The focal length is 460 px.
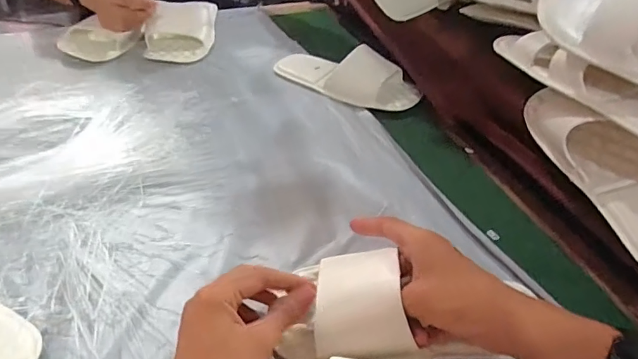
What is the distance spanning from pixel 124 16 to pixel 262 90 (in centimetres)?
27.1

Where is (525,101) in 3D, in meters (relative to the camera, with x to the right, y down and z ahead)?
(0.223, -0.085, 0.503)

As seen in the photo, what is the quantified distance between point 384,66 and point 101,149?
0.397 metres

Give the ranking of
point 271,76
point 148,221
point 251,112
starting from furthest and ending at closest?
point 271,76
point 251,112
point 148,221

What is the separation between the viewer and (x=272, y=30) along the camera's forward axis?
882 millimetres

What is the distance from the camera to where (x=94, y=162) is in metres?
0.520

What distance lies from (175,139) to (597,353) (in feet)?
1.532

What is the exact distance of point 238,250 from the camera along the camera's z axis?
1.494ft

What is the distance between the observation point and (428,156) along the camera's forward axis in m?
0.581

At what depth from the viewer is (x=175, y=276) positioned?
43.0 centimetres

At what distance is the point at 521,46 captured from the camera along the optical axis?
478mm

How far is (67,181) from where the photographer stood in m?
0.498

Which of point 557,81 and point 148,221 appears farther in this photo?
point 148,221

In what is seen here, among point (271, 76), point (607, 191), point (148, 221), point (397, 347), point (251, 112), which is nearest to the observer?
point (397, 347)

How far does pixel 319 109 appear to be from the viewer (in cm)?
65.4

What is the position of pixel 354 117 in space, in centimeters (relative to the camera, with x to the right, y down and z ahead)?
(4.9, -8.5, 64.3)

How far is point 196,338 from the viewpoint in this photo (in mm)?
317

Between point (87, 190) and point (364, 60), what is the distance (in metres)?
0.410

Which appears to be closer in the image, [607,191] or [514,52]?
[607,191]

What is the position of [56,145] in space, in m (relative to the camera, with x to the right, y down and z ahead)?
(-0.310, -0.040, 0.550)

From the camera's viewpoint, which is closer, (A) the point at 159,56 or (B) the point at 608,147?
(B) the point at 608,147

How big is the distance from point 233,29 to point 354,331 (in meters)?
0.672

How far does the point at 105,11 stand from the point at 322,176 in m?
0.468
